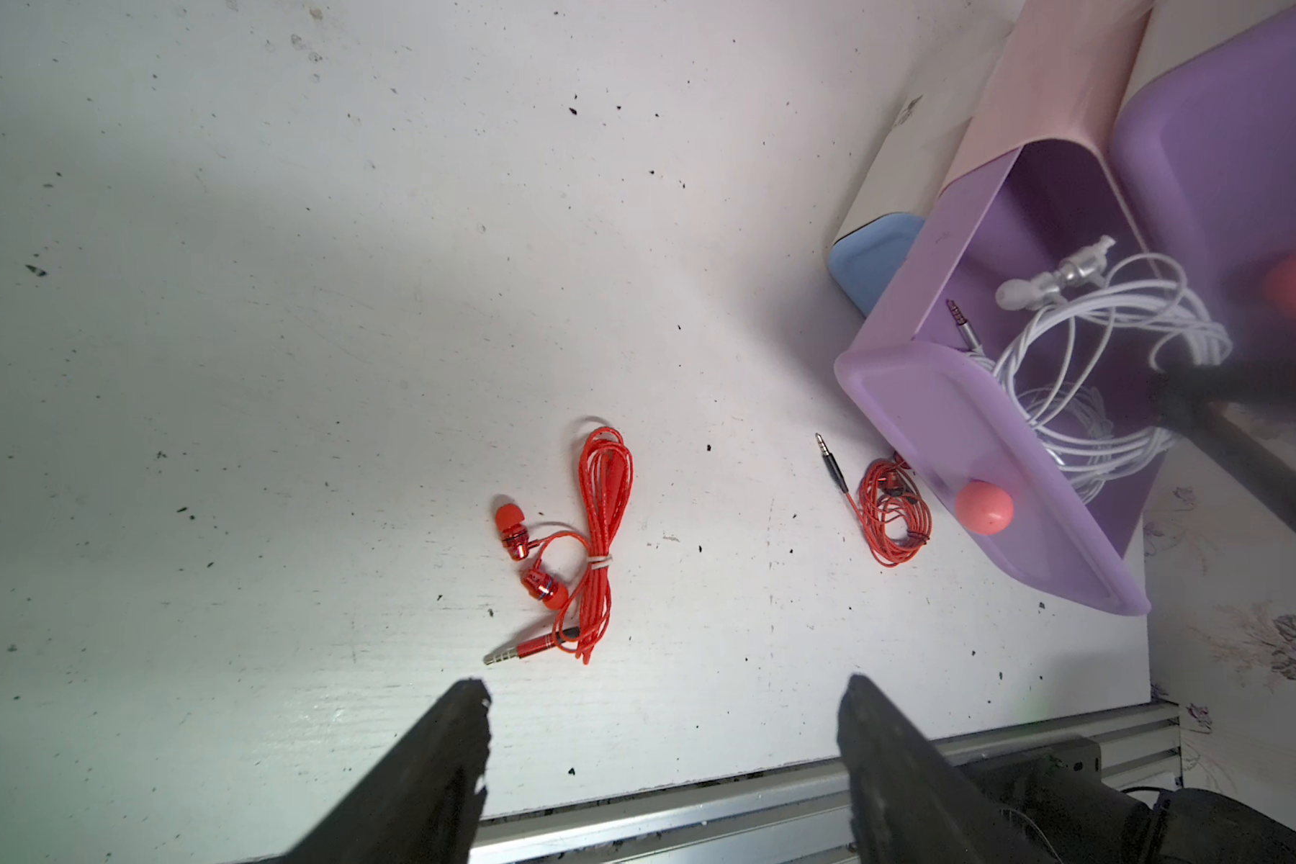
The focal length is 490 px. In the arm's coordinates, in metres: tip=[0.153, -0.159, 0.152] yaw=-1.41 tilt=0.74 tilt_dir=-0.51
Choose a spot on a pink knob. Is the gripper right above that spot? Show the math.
Pink knob: at (985, 505)
Spot straight below the gripper: (507, 572)
Offset right in the image ≈ 0.194 m
Offset up in the image ≈ 0.028 m
Image right, in the arm's axes = (cos(yaw), sin(yaw)) = (cos(-1.41), sin(-1.41)) = (0.160, -0.987)
Image up, in the arm's axes = (-sin(yaw), cos(yaw)) = (0.987, 0.160)
Move = offset right * image right + offset up * image up = 0.194 * (0.160, -0.987) + 0.028 * (0.987, 0.160) = (0.059, -0.187) m
Goal = tip + move = (0.153, -0.159) + (0.059, -0.187) = (0.212, -0.346) m
Length of the move = sqrt(0.059^2 + (-0.187)^2) = 0.196 m
Lined up (within 0.02 m)? 0.196 >= 0.02, so no
